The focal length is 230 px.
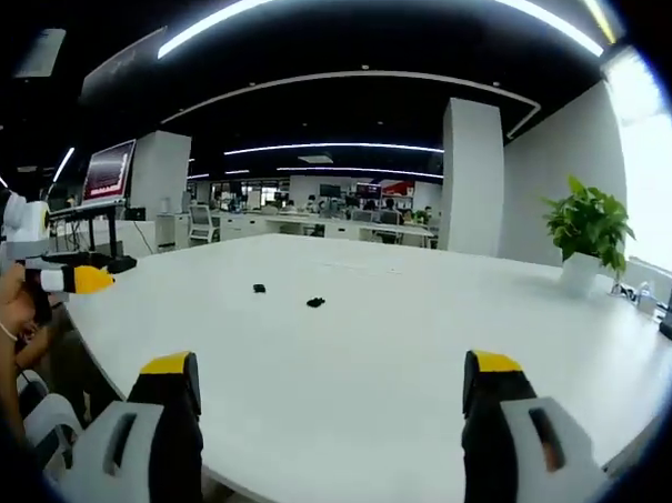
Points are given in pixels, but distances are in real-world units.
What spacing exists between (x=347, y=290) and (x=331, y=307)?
102 millimetres

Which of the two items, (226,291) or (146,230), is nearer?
(226,291)

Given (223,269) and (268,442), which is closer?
(268,442)

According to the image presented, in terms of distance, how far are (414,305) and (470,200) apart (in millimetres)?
2721

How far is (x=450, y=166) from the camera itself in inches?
103.22

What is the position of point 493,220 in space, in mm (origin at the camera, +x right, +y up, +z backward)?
(2032, 407, -2490)

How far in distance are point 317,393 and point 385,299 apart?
0.967 ft

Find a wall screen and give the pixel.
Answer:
(107, 171)

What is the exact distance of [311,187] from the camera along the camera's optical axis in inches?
206.07

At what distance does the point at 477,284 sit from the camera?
59.6 centimetres

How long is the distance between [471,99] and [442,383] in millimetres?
3331

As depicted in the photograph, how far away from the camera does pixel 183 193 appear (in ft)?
11.554

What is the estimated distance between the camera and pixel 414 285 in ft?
1.836

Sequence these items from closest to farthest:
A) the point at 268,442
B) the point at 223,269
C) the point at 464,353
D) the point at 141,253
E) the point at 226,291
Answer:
the point at 268,442 < the point at 464,353 < the point at 226,291 < the point at 223,269 < the point at 141,253

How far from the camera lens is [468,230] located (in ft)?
8.489

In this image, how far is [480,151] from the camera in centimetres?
240.8

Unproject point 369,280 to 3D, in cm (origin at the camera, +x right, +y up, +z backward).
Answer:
(8.3, -7.2, -57.5)

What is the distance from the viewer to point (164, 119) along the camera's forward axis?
3.134 metres
